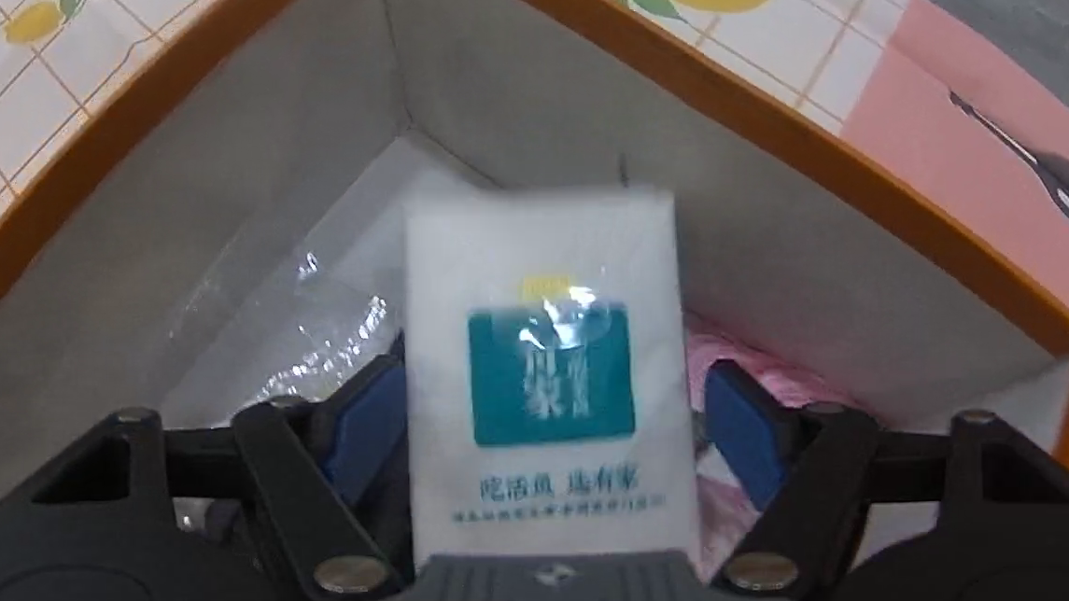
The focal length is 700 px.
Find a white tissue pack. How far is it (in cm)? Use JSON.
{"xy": [551, 433], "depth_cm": 12.5}
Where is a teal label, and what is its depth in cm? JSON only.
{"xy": [551, 374], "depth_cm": 12.8}
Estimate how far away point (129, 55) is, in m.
0.255
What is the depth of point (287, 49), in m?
0.164
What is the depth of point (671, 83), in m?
0.149
